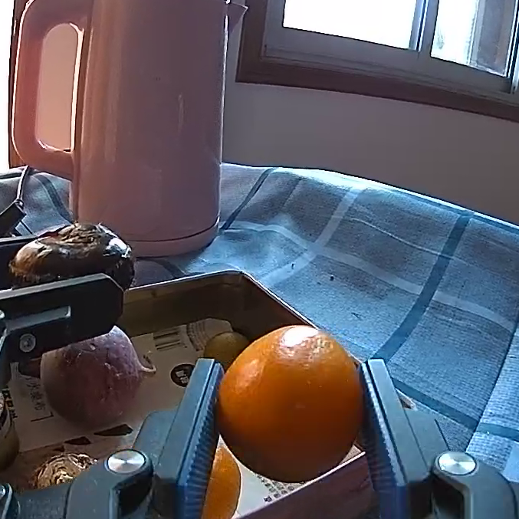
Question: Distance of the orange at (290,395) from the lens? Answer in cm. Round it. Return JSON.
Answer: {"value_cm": 10}

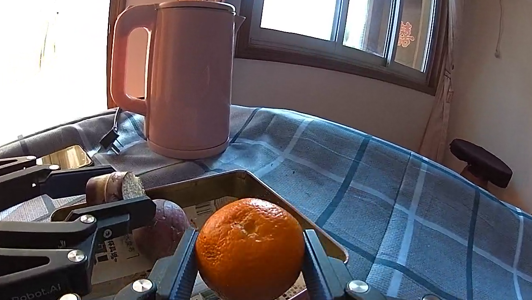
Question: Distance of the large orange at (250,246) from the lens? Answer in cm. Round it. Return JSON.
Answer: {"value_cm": 9}

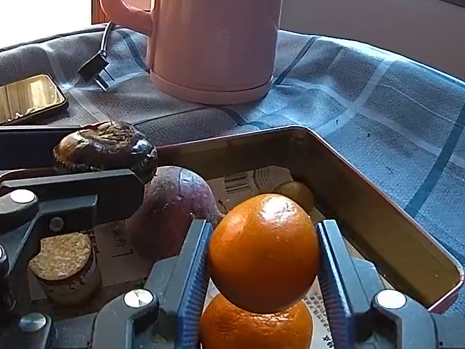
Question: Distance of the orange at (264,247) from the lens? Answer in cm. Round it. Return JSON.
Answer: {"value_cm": 10}

